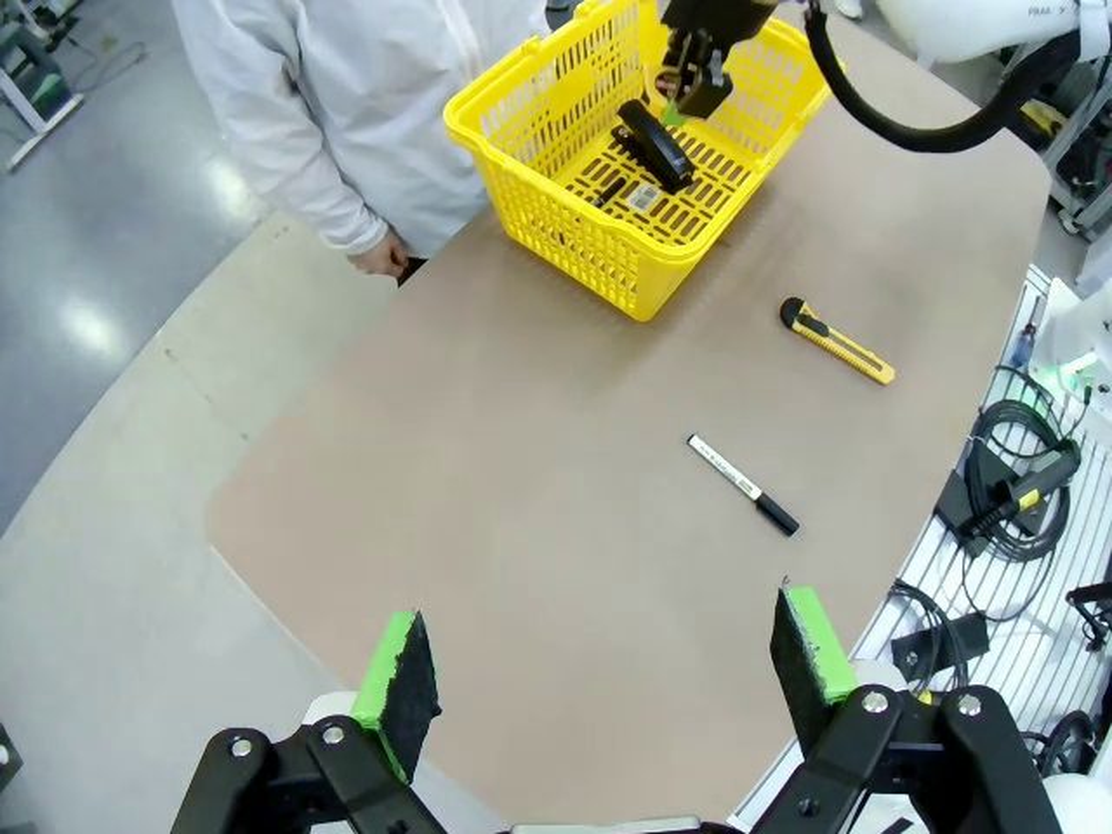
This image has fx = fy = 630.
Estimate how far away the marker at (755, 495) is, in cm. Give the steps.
Real span ~ 13.6 cm
Endpoints: (692, 437), (794, 531)
Span in the image = sqrt((794 - 692)**2 + (531 - 437)**2) = 139 px
Depth = focal length * real span / span in the image = 630 * 13.6 / 139 = 61.6 cm
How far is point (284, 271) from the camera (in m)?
1.680
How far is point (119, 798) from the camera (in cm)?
119.8
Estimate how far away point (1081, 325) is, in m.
0.708
